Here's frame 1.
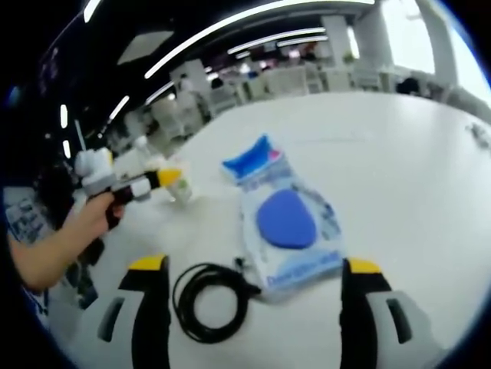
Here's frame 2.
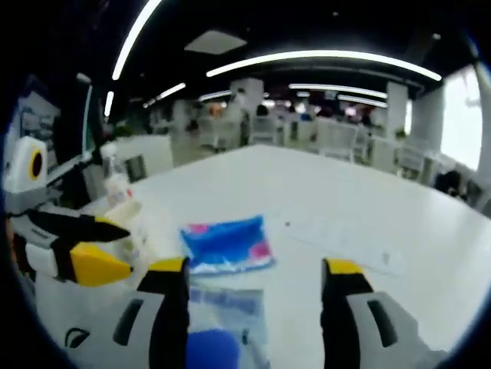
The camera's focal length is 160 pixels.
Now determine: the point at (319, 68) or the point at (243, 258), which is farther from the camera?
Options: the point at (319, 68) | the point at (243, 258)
the point at (319, 68)
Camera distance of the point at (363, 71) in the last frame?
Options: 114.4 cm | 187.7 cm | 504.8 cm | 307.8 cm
307.8 cm
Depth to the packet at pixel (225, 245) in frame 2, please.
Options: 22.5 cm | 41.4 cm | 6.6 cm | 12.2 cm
22.5 cm
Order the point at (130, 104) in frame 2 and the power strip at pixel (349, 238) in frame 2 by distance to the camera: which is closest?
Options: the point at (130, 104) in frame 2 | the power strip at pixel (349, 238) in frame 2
the power strip at pixel (349, 238) in frame 2
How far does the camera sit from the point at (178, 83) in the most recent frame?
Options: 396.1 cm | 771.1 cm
396.1 cm
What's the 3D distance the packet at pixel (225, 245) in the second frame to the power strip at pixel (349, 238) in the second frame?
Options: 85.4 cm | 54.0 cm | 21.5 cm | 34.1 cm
21.5 cm
